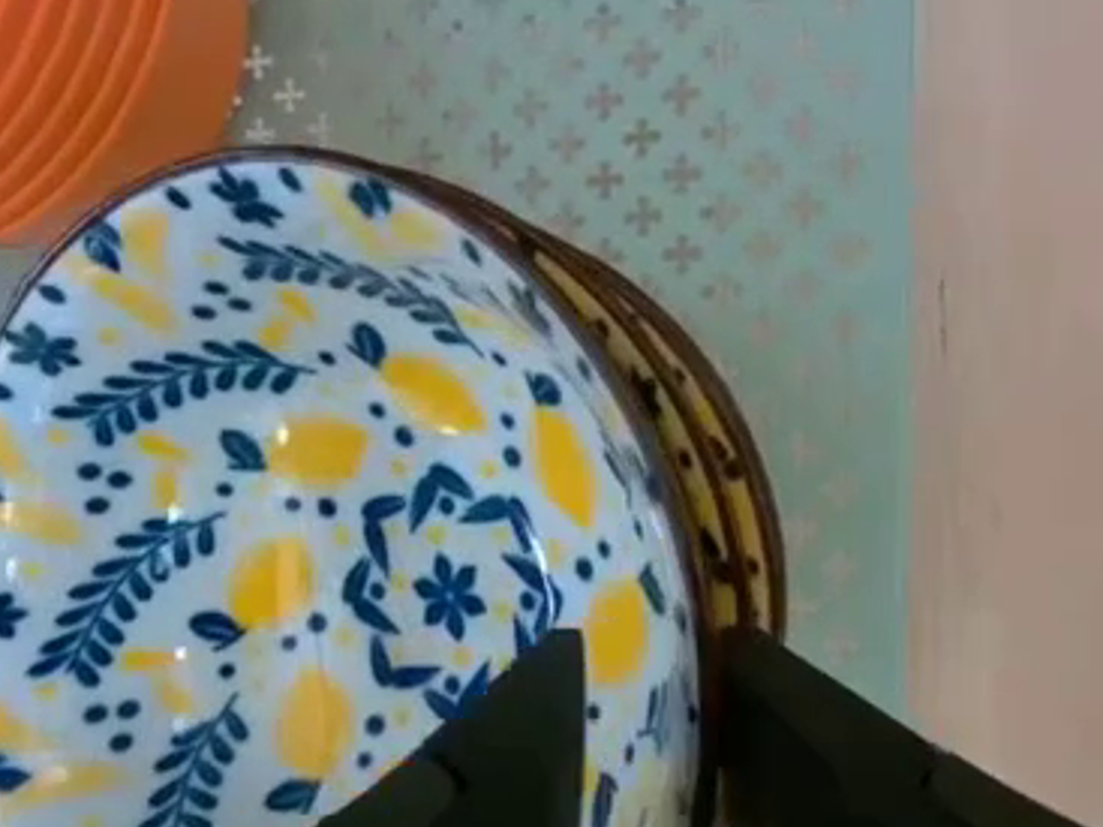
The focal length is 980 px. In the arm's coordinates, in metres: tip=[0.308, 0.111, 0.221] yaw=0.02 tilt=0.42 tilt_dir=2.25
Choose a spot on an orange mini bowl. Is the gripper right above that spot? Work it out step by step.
Orange mini bowl: pixel (169, 124)
Going straight down, the gripper lands at: (772, 546)
Error right in the picture ≈ -0.121 m
Error up in the picture ≈ 0.100 m
Picture right, in the arm's axes = (cos(yaw), sin(yaw)) = (cos(0.02), sin(0.02)) = (1.000, 0.020)
Picture up, in the arm's axes = (-sin(yaw), cos(yaw)) = (-0.020, 1.000)
Move = error right × picture right + error up × picture up = -0.121 × (1.000, 0.020) + 0.100 × (-0.020, 1.000) = (-0.123, 0.098) m
Target = tip + move = (0.308, 0.111) + (-0.123, 0.098) = (0.185, 0.209) m
Length of the move = √((-0.123)² + 0.098²) = 0.157 m
Lined up (within 0.02 m)? 0.157 ≥ 0.02, so no
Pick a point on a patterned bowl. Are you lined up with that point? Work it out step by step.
Patterned bowl: pixel (308, 485)
Going straight down, the gripper lands at: (772, 546)
Error right in the picture ≈ -0.063 m
Error up in the picture ≈ 0.021 m
Picture right, in the arm's axes = (cos(yaw), sin(yaw)) = (cos(0.02), sin(0.02)) = (1.000, 0.020)
Picture up, in the arm's axes = (-sin(yaw), cos(yaw)) = (-0.020, 1.000)
Move = error right × picture right + error up × picture up = -0.063 × (1.000, 0.020) + 0.021 × (-0.020, 1.000) = (-0.063, 0.020) m
Target = tip + move = (0.308, 0.111) + (-0.063, 0.020) = (0.245, 0.131) m
Length of the move = √((-0.063)² + 0.020²) = 0.066 m
Lined up (within 0.02 m)? 0.066 ≥ 0.02, so no
